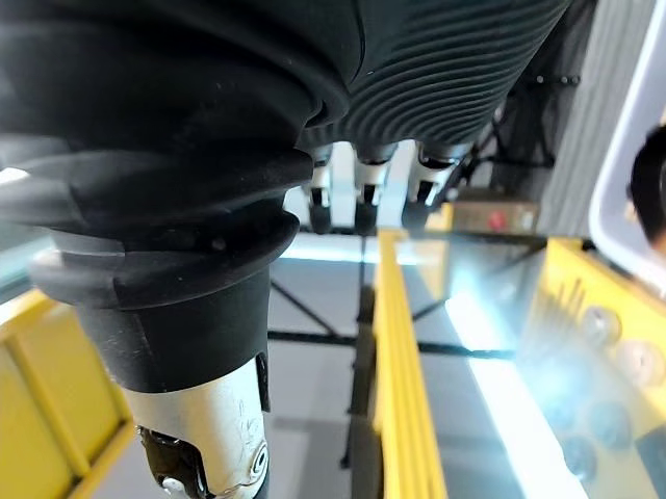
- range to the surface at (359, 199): 15.6 cm
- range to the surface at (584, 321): 72.2 cm
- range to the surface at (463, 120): 9.0 cm
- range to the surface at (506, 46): 6.4 cm
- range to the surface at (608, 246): 35.9 cm
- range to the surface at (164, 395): 6.5 cm
